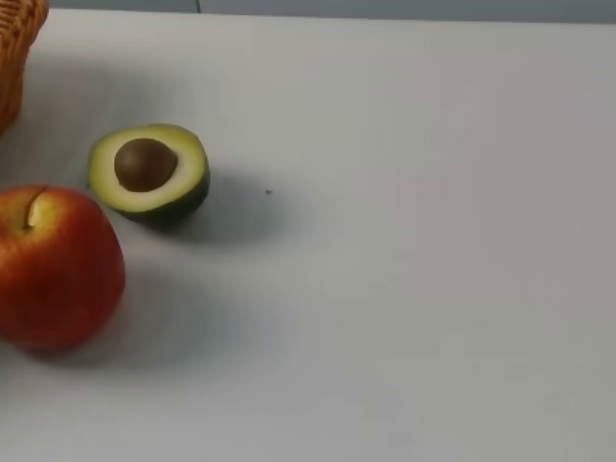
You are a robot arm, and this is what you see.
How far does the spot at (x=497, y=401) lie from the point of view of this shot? roughly 433 millimeters
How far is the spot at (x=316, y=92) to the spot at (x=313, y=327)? roughly 195 millimeters
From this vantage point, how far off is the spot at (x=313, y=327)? roughly 473 millimeters
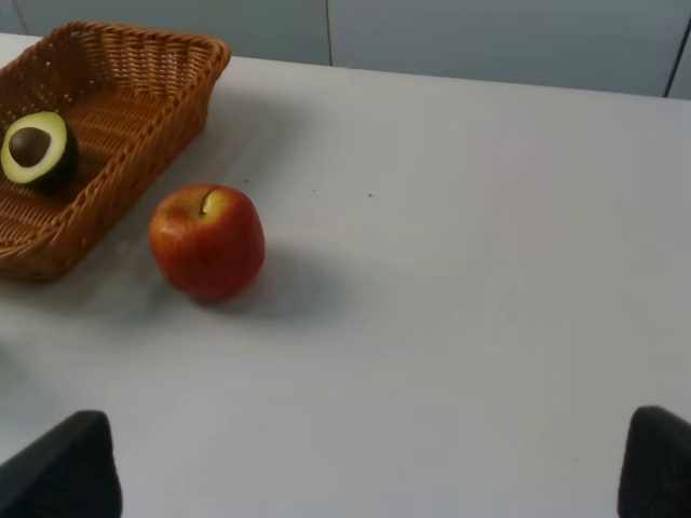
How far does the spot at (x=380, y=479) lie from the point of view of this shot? roughly 385 millimeters
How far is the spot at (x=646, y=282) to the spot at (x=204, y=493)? roughly 332 millimeters
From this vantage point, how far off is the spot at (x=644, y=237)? roughly 494 millimeters
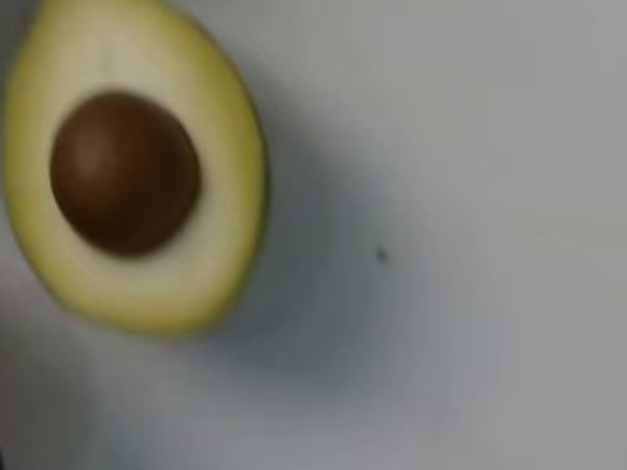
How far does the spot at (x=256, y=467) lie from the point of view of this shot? roughly 285 millimeters
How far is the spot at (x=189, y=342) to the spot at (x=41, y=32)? roughly 88 millimeters
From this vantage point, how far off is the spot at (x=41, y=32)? roughly 253 millimeters
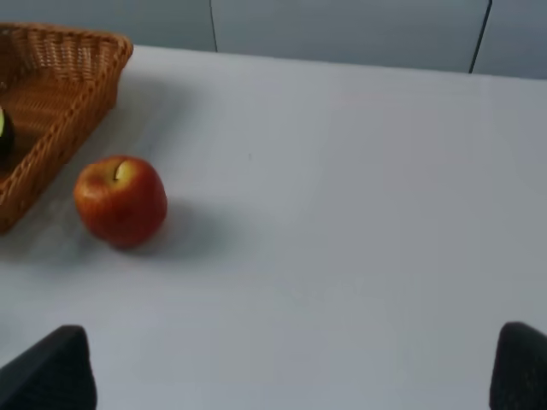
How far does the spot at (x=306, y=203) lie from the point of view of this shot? roughly 519 millimeters
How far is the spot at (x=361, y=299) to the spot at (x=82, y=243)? roughly 269 millimeters
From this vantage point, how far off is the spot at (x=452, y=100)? roughly 604 millimeters
